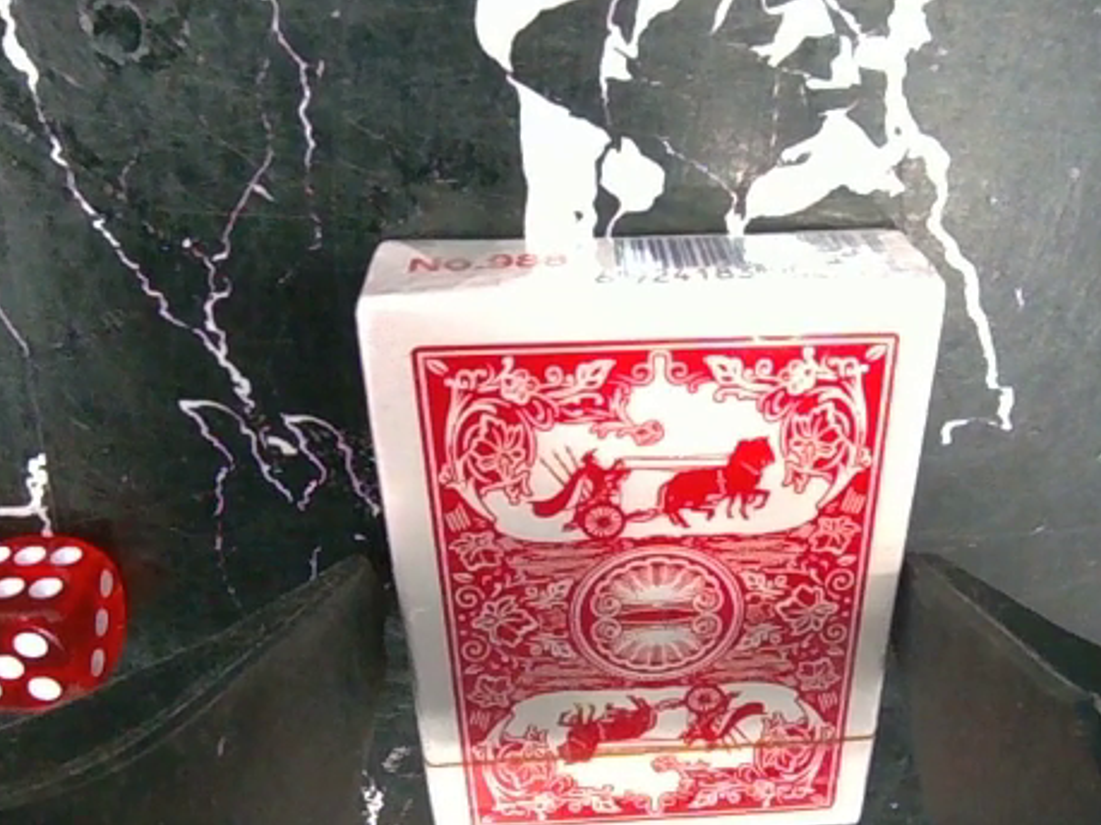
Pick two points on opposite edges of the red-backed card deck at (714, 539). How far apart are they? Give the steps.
Real size: about 6.3 cm
Endpoints: (391, 546), (902, 536)
Size in pixels = sqrt((902 - 391)^2 + (546 - 536)^2) = 511 px
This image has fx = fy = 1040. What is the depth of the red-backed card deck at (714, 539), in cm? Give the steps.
Distance from the camera = focal length * real size / size in pixels = 1040 * 6.3 / 511 = 12.8 cm
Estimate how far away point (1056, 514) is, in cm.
15.6
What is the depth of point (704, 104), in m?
0.121
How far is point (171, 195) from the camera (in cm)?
12.1
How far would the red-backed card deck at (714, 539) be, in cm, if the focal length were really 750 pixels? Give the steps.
Distance from the camera = focal length * real size / size in pixels = 750 * 6.3 / 511 = 9.2 cm
